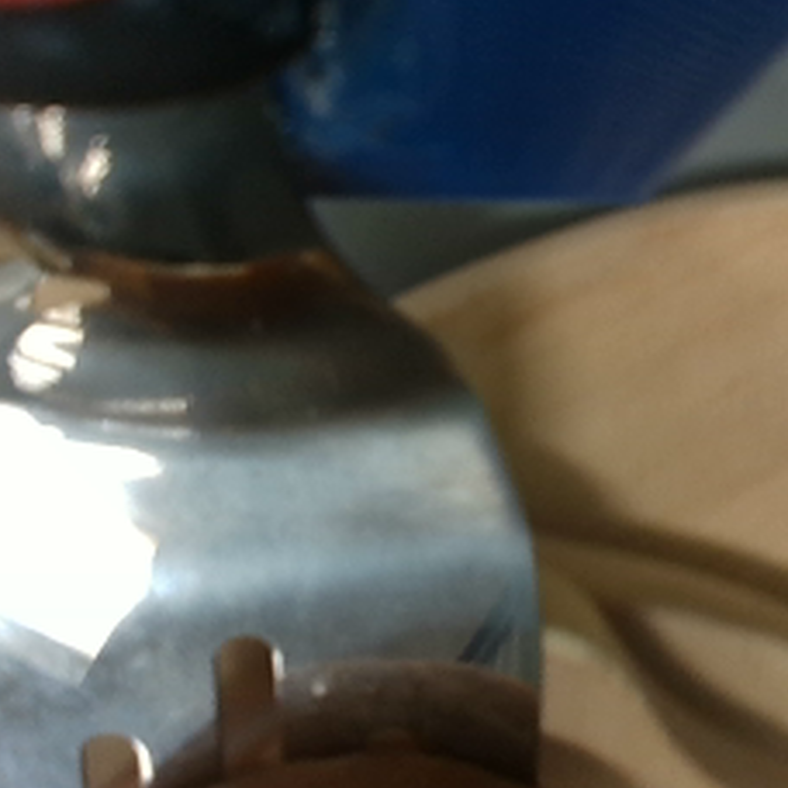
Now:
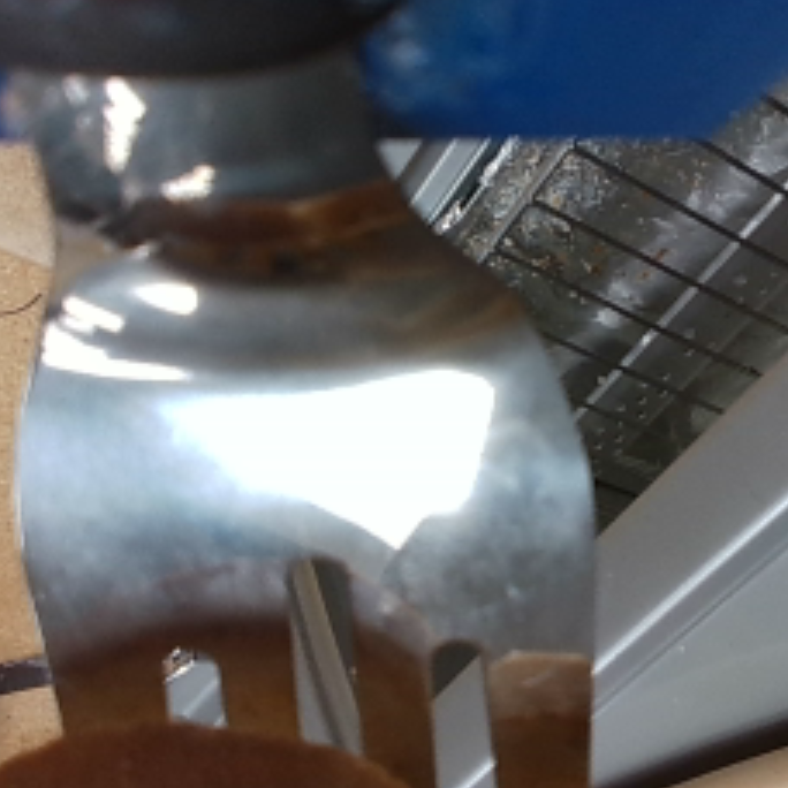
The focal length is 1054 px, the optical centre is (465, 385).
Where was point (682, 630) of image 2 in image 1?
out of view
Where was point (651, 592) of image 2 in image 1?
out of view
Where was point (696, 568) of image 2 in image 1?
out of view
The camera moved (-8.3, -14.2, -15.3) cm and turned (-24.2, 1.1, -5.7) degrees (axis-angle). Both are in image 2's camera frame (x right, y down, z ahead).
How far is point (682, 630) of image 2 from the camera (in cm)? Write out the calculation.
Match in image 1: out of view, so can't triangulate
Depth ≈ 23.1 cm
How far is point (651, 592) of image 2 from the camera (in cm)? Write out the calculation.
Match in image 1: out of view, so can't triangulate
Depth ≈ 22.4 cm
